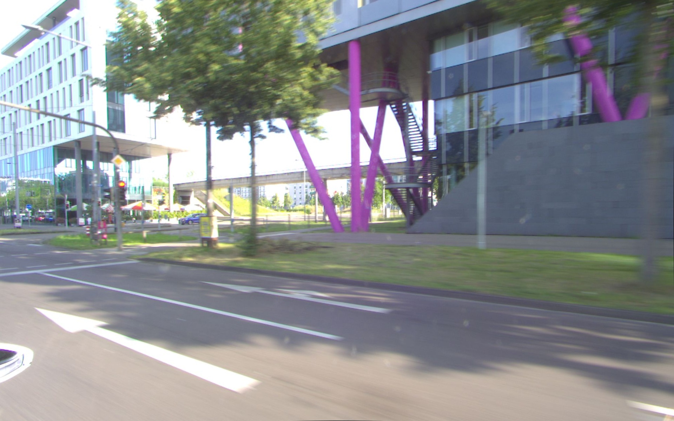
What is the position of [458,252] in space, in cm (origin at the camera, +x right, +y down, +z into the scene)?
(407, 116, 1154)

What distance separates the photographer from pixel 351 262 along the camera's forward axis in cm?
1034

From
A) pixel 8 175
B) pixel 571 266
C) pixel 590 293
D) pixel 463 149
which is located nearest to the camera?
pixel 590 293

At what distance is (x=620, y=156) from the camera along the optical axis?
14901 mm

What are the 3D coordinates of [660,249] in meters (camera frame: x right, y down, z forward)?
(5.94, 0.57, 6.33)

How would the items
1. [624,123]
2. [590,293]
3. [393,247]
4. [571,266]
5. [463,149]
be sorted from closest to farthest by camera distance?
[590,293], [571,266], [393,247], [624,123], [463,149]

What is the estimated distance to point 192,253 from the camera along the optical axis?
1268 centimetres

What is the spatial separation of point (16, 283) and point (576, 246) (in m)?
17.2

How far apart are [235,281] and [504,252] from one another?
29.0ft

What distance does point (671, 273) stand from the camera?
8.11 meters

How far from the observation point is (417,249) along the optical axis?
12804mm

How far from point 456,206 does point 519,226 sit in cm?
320

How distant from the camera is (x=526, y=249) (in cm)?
1256

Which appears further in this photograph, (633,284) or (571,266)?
(571,266)

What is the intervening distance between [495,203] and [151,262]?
51.7ft

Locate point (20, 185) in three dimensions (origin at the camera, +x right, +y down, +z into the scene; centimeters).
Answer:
(-3687, -350, 4004)

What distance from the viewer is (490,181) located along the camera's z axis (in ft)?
58.1

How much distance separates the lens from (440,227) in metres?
19.2

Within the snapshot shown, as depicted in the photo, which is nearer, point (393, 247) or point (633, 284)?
point (633, 284)

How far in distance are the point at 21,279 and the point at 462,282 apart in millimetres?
10590

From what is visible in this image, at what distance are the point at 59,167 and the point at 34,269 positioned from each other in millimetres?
48885

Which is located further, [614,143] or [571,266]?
[614,143]

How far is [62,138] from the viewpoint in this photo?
46.2m
